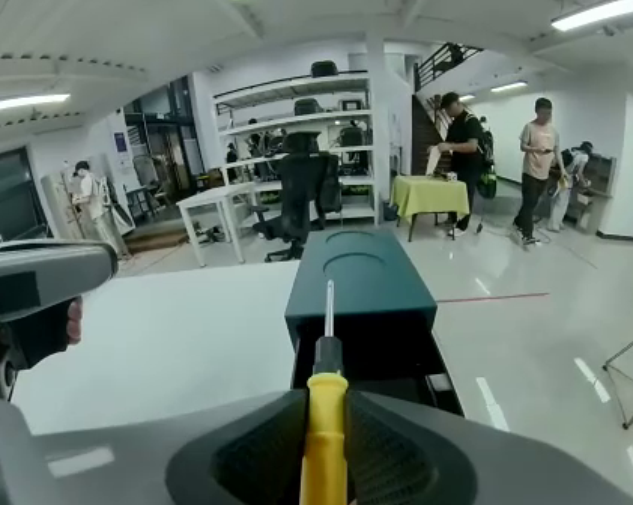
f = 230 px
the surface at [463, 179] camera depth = 228.8 cm
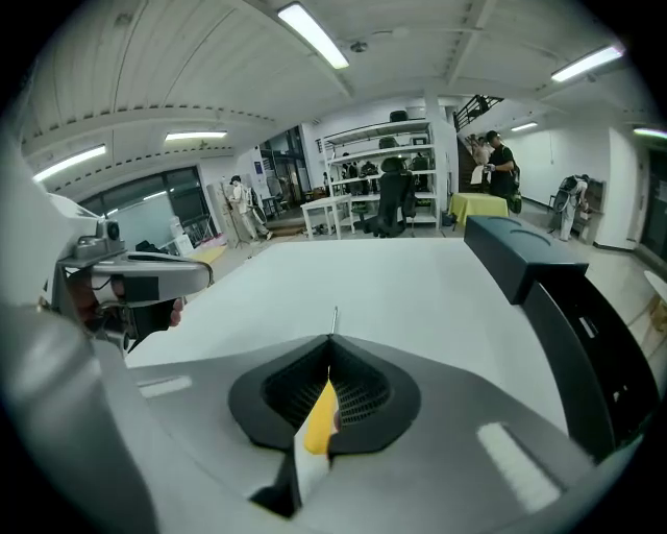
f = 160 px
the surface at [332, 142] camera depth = 269.4 cm
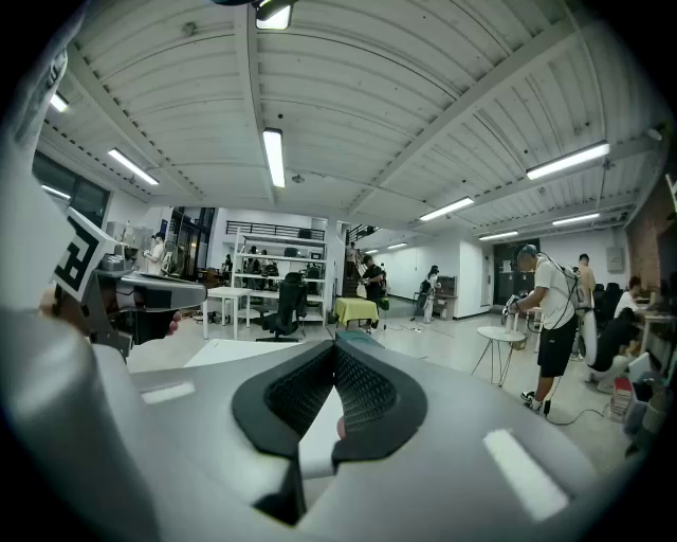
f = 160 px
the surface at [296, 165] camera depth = 236.7 cm
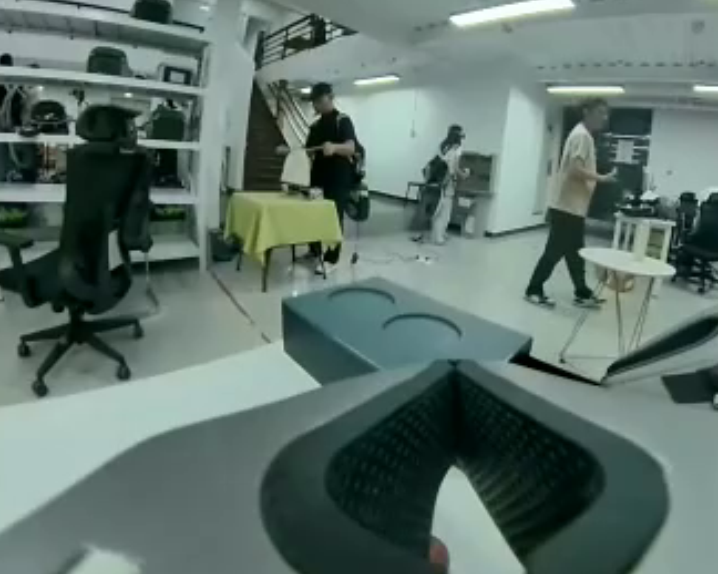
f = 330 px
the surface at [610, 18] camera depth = 183.5 cm
